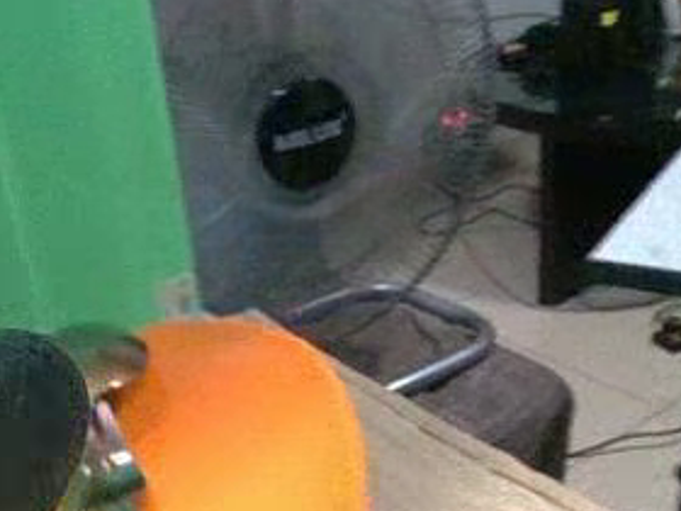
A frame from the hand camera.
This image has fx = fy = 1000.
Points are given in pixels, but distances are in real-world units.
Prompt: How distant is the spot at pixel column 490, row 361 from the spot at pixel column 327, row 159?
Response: 27.3 centimetres

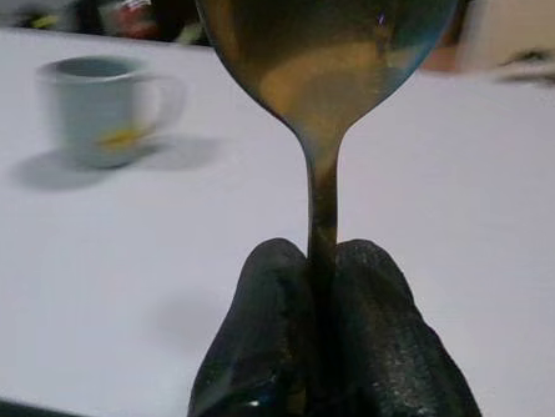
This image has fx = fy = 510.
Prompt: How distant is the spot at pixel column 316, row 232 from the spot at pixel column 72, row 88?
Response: 35.6 centimetres

